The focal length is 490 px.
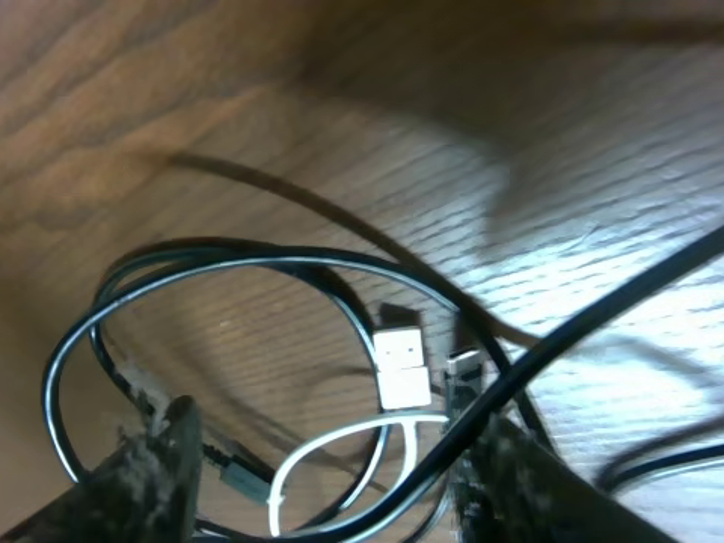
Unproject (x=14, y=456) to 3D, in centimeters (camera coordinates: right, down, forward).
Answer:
(-21.0, 11.2, 27.5)

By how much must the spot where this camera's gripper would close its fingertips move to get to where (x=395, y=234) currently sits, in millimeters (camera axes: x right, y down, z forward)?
(18, -44, 30)

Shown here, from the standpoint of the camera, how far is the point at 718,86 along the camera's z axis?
0.092 m

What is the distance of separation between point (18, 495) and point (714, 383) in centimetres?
38.3

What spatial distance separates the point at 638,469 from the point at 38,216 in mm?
204

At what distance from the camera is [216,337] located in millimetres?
165

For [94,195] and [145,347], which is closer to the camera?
[94,195]

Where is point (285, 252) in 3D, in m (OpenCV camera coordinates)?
(-0.022, -0.005, 0.137)

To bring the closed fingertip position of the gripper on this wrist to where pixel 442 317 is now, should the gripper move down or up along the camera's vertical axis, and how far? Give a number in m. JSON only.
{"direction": "up", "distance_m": 0.022}

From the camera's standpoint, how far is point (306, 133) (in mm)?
119

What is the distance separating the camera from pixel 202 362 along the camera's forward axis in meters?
0.174

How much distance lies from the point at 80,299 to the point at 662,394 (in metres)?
0.190

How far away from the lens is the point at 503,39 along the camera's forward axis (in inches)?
3.83

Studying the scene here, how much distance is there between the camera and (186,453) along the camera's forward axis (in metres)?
0.077

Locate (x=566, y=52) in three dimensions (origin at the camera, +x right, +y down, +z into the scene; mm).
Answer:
(38, -41, 95)

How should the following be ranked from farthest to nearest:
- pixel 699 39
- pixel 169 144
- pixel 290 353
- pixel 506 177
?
1. pixel 290 353
2. pixel 169 144
3. pixel 506 177
4. pixel 699 39

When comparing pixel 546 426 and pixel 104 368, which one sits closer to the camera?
pixel 546 426

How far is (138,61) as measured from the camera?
122mm

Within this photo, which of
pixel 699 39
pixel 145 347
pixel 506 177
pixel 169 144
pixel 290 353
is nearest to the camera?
pixel 699 39

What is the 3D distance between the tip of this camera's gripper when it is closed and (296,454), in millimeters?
87

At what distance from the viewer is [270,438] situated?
0.598ft

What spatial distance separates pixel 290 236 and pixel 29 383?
18.2 cm

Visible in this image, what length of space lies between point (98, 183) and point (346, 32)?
0.094 metres

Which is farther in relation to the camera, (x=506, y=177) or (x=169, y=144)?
(x=169, y=144)

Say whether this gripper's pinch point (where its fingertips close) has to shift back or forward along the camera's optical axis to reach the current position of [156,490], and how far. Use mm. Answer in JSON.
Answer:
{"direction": "back", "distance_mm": 30}

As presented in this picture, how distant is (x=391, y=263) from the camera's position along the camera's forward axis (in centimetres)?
12.9

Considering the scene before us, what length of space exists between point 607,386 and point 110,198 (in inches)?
5.97
